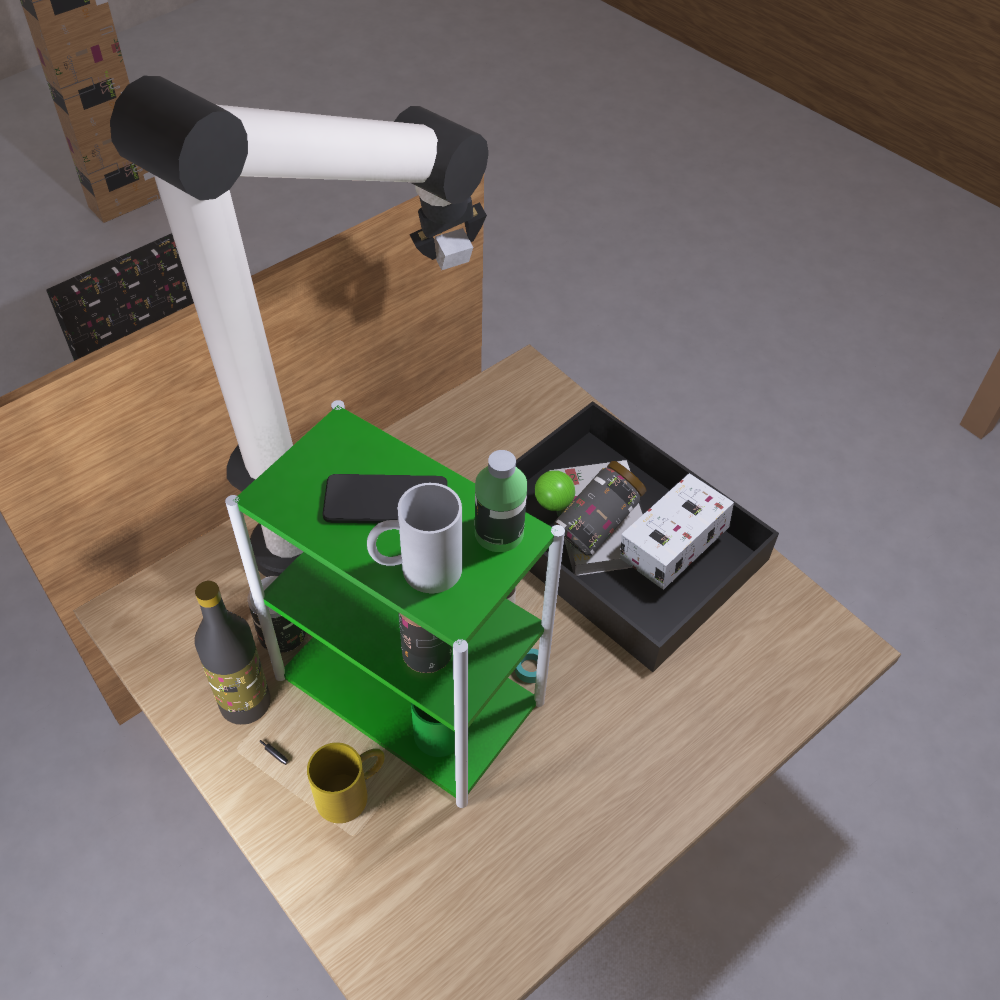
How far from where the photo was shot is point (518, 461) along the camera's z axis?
1.83m

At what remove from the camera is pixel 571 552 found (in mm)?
1773

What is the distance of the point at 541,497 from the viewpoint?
178.3 cm

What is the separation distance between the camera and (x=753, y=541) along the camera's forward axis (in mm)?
1801

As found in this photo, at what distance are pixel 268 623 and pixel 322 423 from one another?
315mm

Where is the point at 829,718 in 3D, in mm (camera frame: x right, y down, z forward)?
(493, 327, 1635)

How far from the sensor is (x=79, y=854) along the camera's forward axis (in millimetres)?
2118

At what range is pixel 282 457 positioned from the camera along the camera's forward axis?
4.450 ft

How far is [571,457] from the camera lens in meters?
1.93

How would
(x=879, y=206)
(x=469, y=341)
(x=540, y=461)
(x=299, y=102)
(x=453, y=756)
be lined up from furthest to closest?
(x=299, y=102) → (x=879, y=206) → (x=469, y=341) → (x=540, y=461) → (x=453, y=756)

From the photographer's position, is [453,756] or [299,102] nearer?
[453,756]

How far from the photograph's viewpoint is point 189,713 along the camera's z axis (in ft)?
5.30

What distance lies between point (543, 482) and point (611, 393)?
1177mm

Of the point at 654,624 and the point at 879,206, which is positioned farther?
the point at 879,206

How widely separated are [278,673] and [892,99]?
114.07 inches

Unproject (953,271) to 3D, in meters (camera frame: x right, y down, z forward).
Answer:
(1.344, -0.677, 3.243)

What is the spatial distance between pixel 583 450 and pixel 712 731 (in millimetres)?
564
